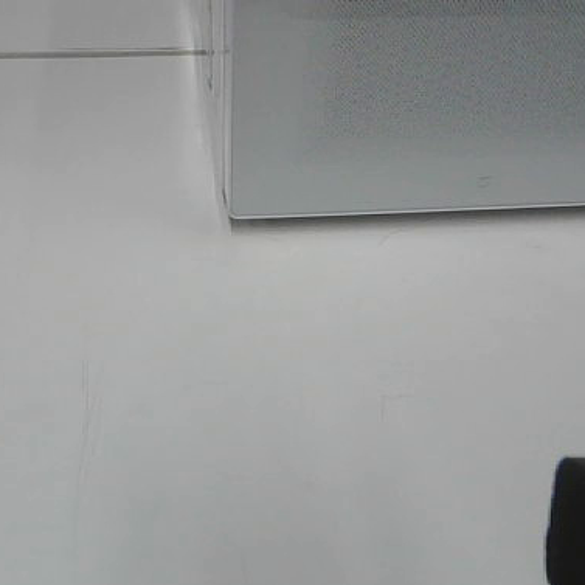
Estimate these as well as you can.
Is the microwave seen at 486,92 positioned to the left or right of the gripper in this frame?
right
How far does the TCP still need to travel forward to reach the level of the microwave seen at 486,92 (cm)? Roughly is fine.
40
